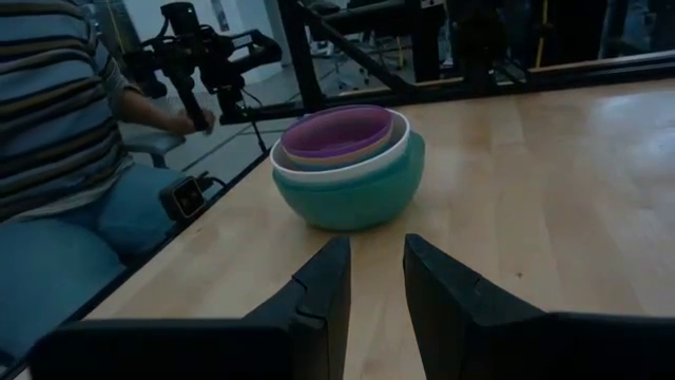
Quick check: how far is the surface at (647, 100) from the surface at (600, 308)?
My estimate is 44 cm.
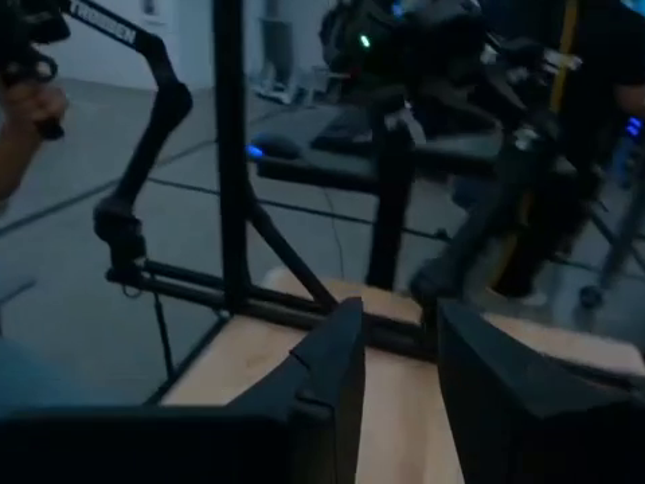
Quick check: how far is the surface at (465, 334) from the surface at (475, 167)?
My estimate is 90 cm.
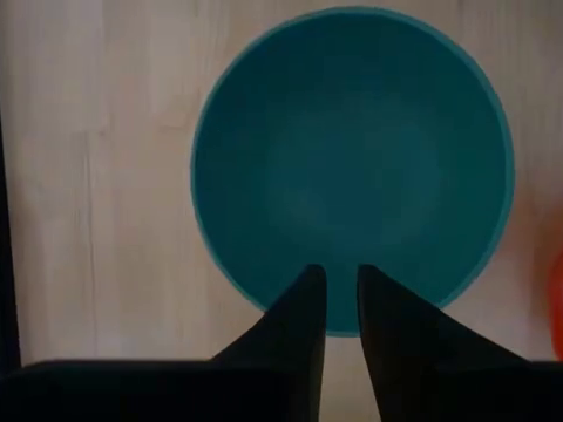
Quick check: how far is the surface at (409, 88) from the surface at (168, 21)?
My estimate is 19 cm.
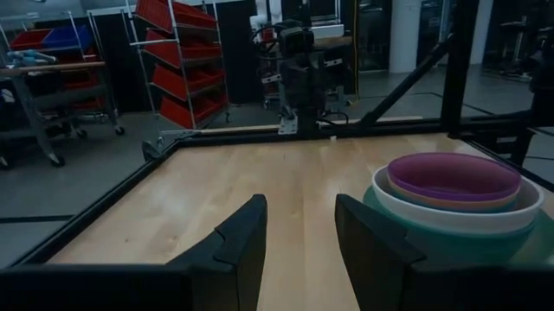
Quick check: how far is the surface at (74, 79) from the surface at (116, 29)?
My estimate is 122 cm.
